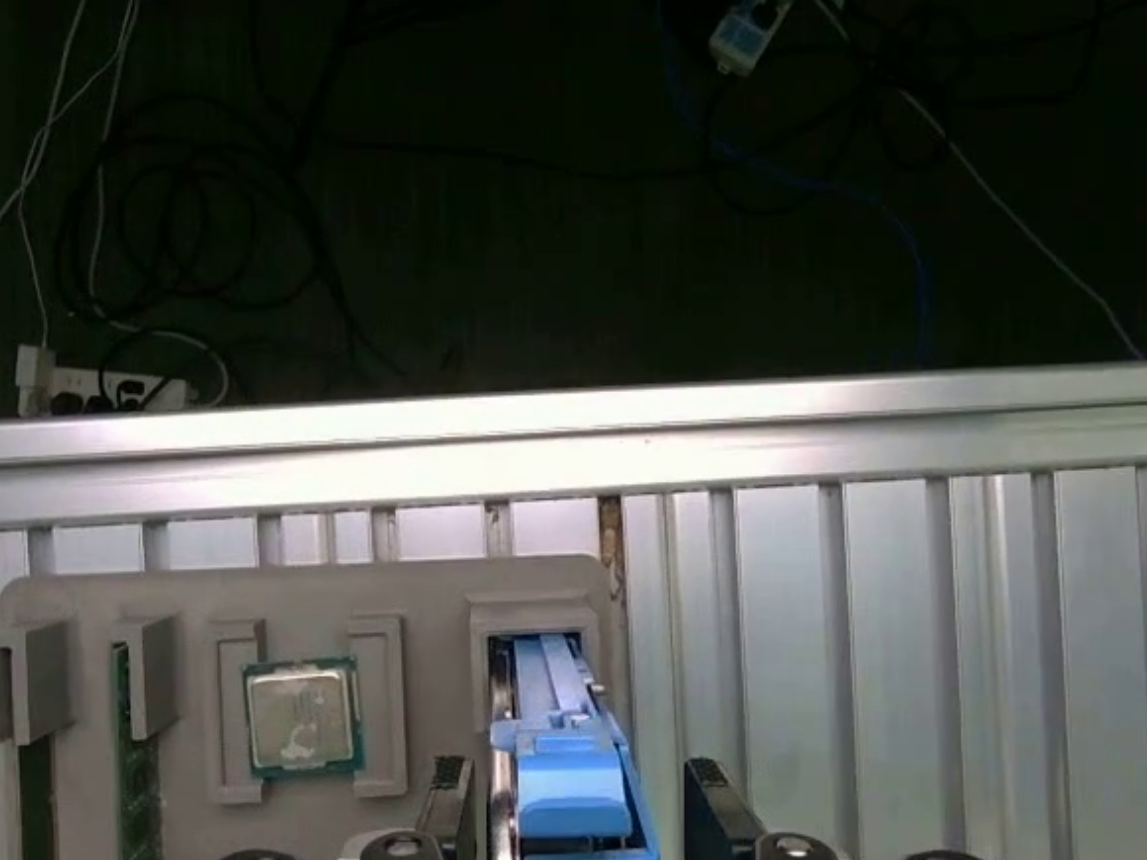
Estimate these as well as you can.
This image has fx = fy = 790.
Does the part of the grey holder plate at (x=297, y=594) lie within pixel columns width / 2 to width?
No.
If crop_x is updated from the processor chip at (x=301, y=716)'s center x to the disk's center x, does the crop move toward the right or left?
Right.
Nudge the processor chip at (x=301, y=716) a little rightward in the picture: are the disk and the processor chip at (x=301, y=716) then closer together or further apart?
Closer together.
Which of the processor chip at (x=301, y=716) or the disk could the wrist camera touch with a shorter straight move?
The disk.
